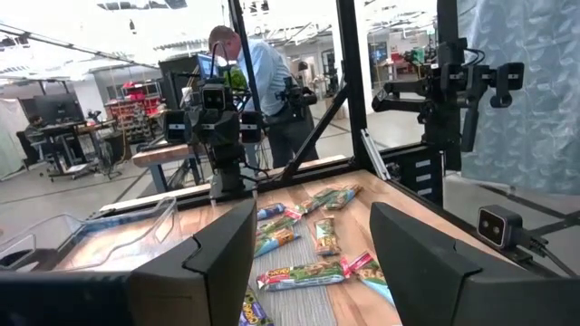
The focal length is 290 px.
Between the point at (557, 202) and the point at (66, 29), the object deeper in the scene is the point at (66, 29).
The camera is separated from the point at (151, 24) by 501 cm.
Between the point at (511, 49) and the point at (15, 263), the nearer to the camera turns out to be the point at (15, 263).
Along the optical axis, the point at (440, 110) is offset behind the point at (245, 231) by 79 cm.
The direct distance between the point at (511, 49) and the point at (557, 202) works out to 122 cm.
